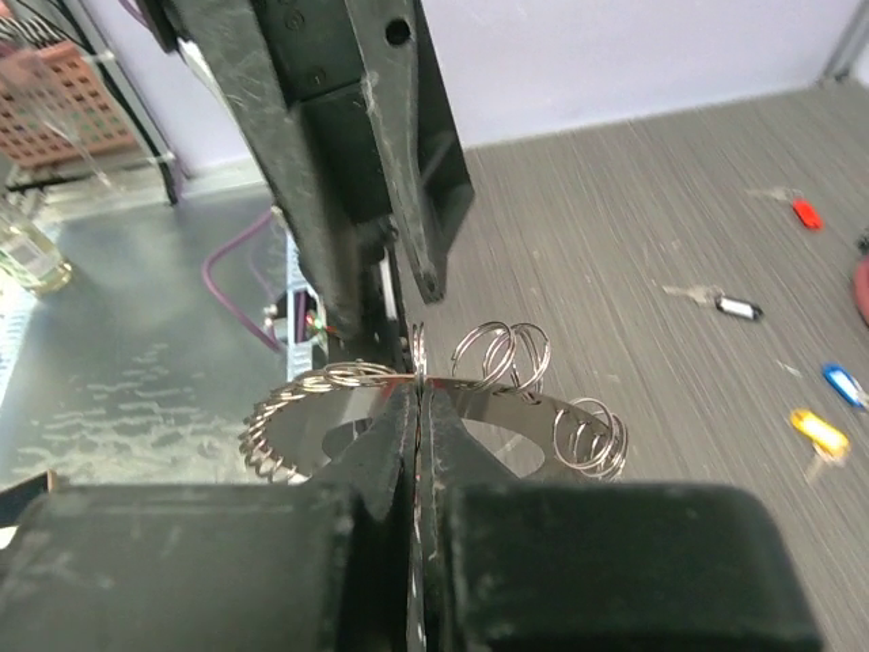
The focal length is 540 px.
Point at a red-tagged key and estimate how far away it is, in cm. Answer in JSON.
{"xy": [804, 209], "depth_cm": 63.8}
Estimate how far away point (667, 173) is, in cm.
70.3
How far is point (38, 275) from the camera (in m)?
0.669
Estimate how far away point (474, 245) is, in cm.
66.8
